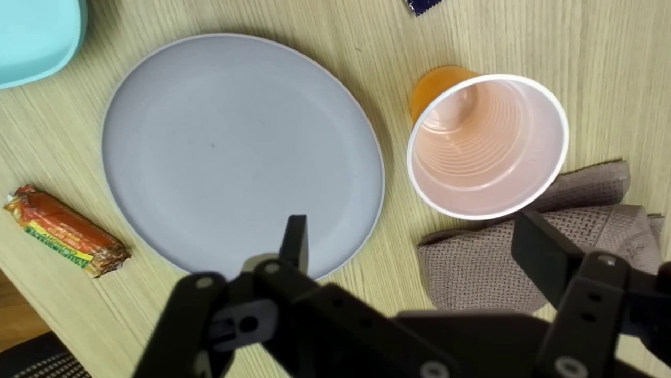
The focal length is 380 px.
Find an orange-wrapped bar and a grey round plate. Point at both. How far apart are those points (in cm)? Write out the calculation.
Orange-wrapped bar: at (68, 231), depth ≈ 39.1 cm
Grey round plate: at (241, 153), depth ≈ 36.5 cm
Difference in the image plane ≈ 19.8 cm
Depth difference = 39.1 - 36.5 = 2.6 cm
Total distance = sqrt(difference in the image plane^2 + depth difference^2) = sqrt(19.8^2 + 2.6^2) = 20.0 cm
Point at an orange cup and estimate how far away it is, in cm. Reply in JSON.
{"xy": [440, 92], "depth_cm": 21.9}
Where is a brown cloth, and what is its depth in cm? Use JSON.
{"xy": [482, 262], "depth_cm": 38.2}
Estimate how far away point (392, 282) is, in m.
0.431
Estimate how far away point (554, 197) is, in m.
0.372
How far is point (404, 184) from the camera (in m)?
0.374
